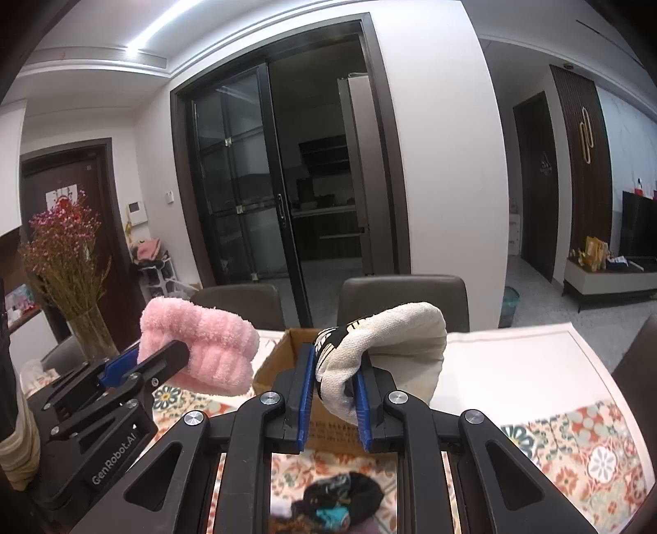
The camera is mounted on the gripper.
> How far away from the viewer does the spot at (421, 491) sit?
4.0cm
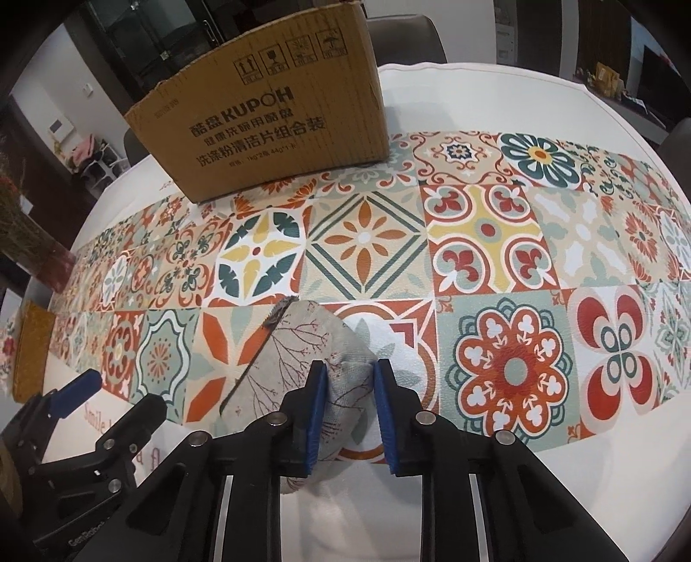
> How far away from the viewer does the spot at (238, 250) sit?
21.6cm
